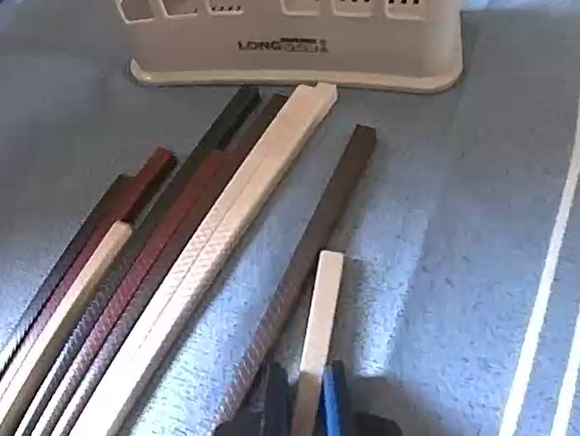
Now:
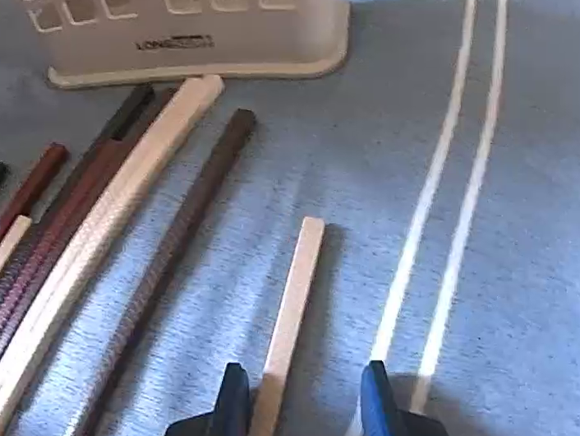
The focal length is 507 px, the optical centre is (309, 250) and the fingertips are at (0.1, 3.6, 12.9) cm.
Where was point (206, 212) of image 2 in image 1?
[331, 239]
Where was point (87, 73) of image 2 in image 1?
[177, 70]
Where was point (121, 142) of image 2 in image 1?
[225, 151]
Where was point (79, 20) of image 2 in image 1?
[174, 14]
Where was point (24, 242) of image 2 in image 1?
[124, 251]
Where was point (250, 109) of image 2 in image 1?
[370, 125]
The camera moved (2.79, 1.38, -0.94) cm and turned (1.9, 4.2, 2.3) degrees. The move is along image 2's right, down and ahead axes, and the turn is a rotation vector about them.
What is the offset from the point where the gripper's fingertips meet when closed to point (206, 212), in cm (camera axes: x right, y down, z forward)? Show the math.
Same point in image 1: (331, 239)
Lens distortion: small
With the camera's turn undone = (331, 239) rotated by (-1.9, -4.2, -2.3) degrees = (294, 256)
Shift in x = 294 - 206 = 88 px
Pixels from centre = 294 - 309 = -15 px
Depth = (focal length · move right - pixels from centre · move ahead) / shift = (507 · 2.79 - (-15) · (-0.94)) / 88 = (1414.53 - 14.1) / 88 = 1400.43 / 88 = 15.9 cm
Right of the camera = (x - centre x) · depth / focal length = (206 - 309) · 15.9 / 507 = -3.2 cm
Down from the camera = (y - centre y) · depth / focal length = (212 - 250) · 15.9 / 507 = -1.2 cm
Offset = (right, down, depth) - fingertips = (-3.2, -1.2, 15.9) - (0.1, 3.6, 12.9) = (-3.3, -4.8, 3.0) cm
Between the fingers? no
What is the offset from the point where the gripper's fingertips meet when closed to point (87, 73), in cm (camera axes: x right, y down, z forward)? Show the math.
Same point in image 1: (177, 70)
Lens distortion: too large to triangulate
Depth ≈ 19.8 cm
Right of the camera ≈ -9.8 cm
Down from the camera ≈ -7.8 cm
Offset = (right, down, depth) - fingertips = (-9.8, -7.8, 19.8) - (0.1, 3.6, 12.9) = (-9.9, -11.4, 6.9) cm
Between the fingers? no
